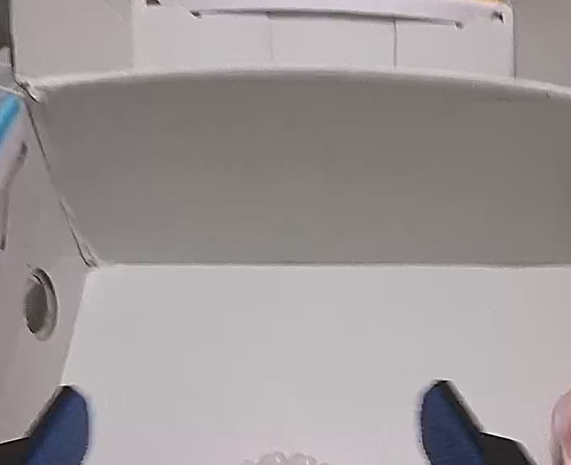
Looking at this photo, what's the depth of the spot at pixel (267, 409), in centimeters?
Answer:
22.8 cm
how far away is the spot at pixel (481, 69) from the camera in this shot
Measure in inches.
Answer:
16.7 in
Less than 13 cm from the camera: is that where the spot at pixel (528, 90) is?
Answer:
nope
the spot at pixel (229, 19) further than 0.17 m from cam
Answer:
yep
